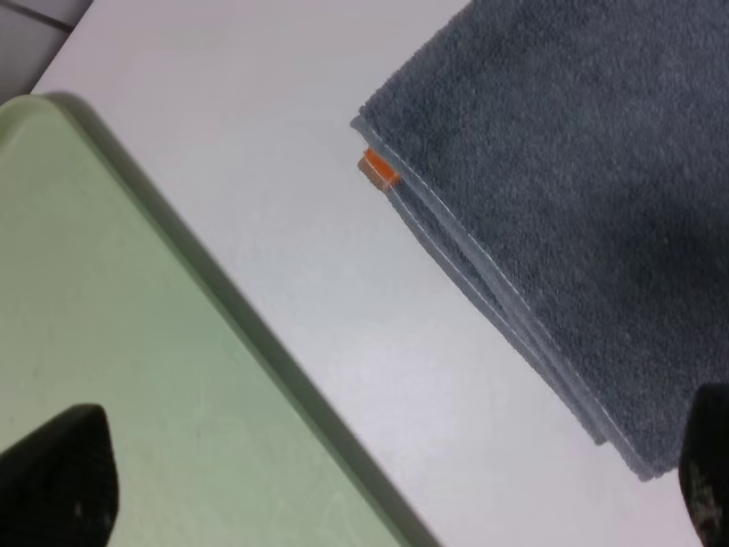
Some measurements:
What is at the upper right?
A folded dark grey cloth

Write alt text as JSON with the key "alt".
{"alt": "Folded grey cloth with an orange tag on a white surface, next to a pale green tray-like object"}

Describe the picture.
A folded dark grey cloth with a small orange tag lies on a white surface beside a pale green tray-like object, with black gripper fingers at the lower edges.

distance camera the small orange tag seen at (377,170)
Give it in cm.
~29.3 cm

